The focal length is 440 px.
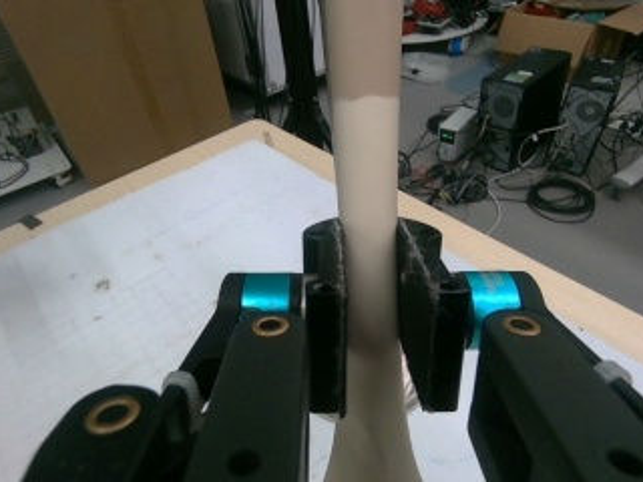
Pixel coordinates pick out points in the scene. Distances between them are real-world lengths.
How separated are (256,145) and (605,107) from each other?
4.324 feet

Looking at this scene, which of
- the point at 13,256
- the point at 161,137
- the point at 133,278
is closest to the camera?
the point at 133,278

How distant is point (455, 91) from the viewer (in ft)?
7.66

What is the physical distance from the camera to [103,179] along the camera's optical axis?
1988 millimetres

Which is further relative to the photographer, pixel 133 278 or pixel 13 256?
pixel 13 256

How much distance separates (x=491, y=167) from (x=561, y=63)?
0.45m

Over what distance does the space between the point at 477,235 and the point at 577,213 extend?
119.6 cm

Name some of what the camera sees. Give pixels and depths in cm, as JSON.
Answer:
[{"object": "handle", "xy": [366, 211], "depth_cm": 9.4}]

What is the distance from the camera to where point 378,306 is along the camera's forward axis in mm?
100

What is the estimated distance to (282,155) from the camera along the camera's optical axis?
2.399ft

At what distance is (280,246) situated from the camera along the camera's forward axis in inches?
22.07

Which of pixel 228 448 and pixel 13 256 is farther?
pixel 13 256

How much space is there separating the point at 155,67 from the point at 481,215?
57.52 inches

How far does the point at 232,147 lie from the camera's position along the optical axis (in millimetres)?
773

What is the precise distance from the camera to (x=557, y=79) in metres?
1.63

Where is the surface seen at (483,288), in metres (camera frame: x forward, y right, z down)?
(0.079, 0.029, 0.009)

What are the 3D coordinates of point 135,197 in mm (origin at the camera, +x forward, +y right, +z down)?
(682, -290, -68)

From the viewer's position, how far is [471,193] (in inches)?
64.79
